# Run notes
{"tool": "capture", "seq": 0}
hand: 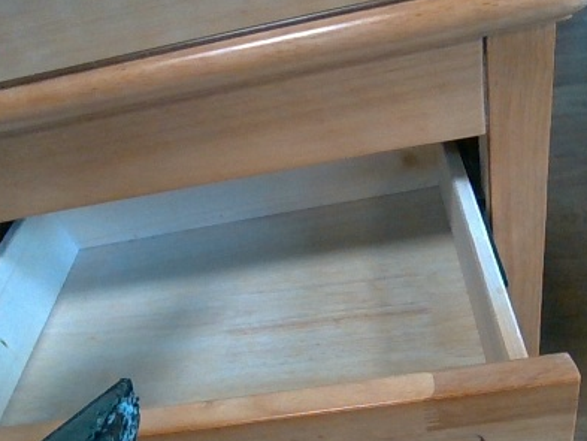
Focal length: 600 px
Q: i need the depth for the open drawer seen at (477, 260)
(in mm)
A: Approx. 326 mm
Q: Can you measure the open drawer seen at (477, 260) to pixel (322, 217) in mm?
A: Approx. 191 mm
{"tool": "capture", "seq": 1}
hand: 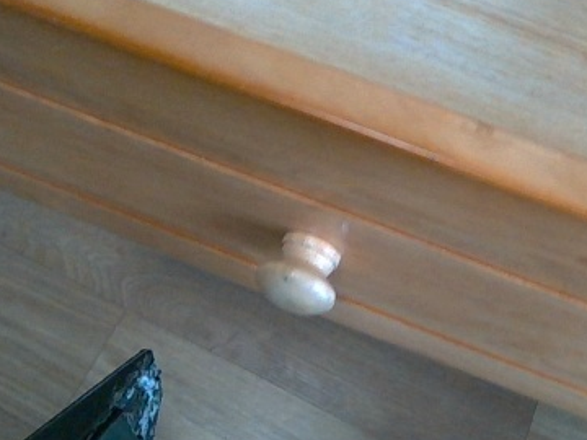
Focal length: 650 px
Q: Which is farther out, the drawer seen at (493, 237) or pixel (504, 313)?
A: Pixel (504, 313)
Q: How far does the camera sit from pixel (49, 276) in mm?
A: Approx. 540 mm
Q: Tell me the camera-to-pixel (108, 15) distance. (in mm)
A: Approx. 145 mm
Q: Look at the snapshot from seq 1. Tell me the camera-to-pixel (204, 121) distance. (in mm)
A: Approx. 158 mm
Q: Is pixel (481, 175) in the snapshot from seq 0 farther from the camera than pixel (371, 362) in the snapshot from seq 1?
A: No
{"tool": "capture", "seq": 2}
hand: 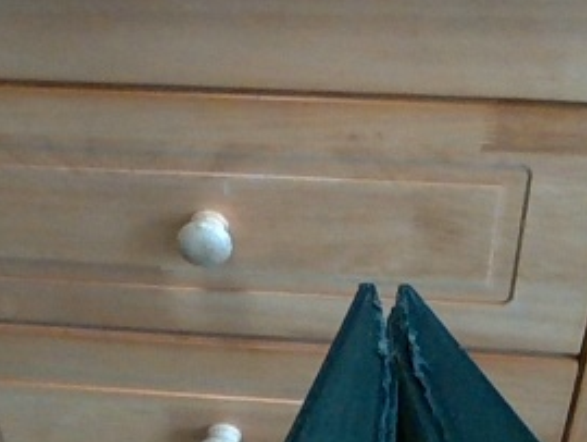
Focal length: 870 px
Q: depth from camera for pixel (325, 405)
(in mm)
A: Approx. 79 mm
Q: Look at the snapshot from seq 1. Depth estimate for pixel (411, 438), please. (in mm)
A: Approx. 478 mm
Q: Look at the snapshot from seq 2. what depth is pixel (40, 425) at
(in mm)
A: Approx. 523 mm
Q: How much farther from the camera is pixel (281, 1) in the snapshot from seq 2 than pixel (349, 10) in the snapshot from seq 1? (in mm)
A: 55 mm
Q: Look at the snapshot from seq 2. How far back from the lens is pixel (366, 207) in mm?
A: Approx. 398 mm
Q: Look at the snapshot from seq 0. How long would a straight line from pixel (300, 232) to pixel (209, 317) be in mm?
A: Approx. 105 mm
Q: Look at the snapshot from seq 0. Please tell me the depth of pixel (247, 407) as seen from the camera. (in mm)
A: Approx. 240 mm
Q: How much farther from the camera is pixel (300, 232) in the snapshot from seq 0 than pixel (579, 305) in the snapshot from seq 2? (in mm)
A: 66 mm
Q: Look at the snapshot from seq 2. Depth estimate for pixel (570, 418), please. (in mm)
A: Approx. 475 mm
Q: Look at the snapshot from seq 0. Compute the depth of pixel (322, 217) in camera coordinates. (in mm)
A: Approx. 498 mm
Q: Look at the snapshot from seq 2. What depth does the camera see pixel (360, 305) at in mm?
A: Approx. 95 mm
